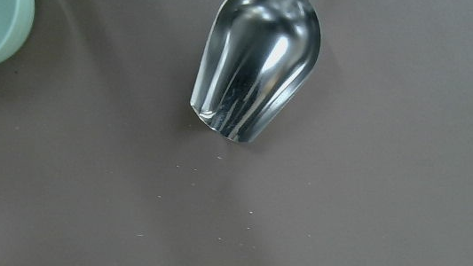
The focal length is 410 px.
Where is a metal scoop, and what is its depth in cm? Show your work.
Position in the image: (260, 55)
Opposite edges: (212, 25), (316, 58)
Span in the image = √((316 − 212)² + (58 − 25)²) = 109 px
Physical span ≈ 9.6 cm
Depth = focal length × physical span / span in the image = 410 × 9.6 / 109 = 36.1 cm
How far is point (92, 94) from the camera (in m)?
0.425
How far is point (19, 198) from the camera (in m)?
0.448
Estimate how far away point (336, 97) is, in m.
0.389
